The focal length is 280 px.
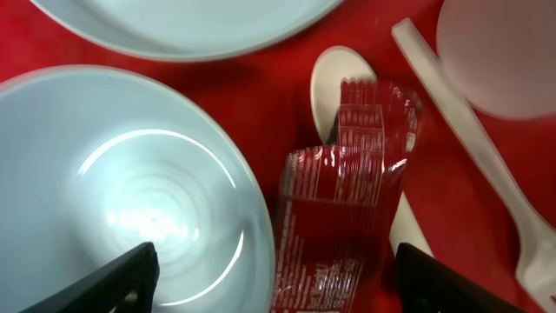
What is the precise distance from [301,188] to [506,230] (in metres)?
0.106

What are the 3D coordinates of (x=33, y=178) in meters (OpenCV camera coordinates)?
(-0.107, 0.009, 0.122)

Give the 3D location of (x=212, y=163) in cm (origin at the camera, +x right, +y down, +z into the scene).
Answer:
(-3.0, 0.3, 12.9)

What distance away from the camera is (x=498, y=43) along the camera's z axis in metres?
0.124

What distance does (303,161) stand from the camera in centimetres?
9.1

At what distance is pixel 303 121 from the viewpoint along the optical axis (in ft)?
0.422

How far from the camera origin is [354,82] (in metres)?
0.098

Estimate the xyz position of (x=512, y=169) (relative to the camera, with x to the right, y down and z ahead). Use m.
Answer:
(0.106, 0.005, 0.126)

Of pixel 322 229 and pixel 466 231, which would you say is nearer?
pixel 322 229

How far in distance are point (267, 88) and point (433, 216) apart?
9.6 cm

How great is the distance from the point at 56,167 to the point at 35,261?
40 millimetres

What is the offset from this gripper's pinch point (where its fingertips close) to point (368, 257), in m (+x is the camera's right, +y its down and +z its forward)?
(0.032, 0.001, 0.001)

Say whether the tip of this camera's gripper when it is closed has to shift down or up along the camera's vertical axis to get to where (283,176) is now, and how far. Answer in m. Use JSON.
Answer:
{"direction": "up", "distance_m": 0.028}

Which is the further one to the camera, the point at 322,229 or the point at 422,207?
the point at 422,207

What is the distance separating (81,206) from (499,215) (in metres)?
0.193

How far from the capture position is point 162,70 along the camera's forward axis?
0.425 ft

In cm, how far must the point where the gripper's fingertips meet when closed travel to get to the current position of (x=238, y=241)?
4.1

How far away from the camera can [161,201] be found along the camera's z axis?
0.130m

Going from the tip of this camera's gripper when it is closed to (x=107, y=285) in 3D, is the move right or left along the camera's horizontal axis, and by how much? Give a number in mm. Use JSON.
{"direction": "left", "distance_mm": 41}

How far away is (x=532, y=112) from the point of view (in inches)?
4.92

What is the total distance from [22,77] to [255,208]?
4.99 inches

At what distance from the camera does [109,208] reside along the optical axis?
130mm

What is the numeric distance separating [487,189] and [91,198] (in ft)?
0.598

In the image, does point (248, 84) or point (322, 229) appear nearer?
point (322, 229)

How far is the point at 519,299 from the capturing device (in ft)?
0.422
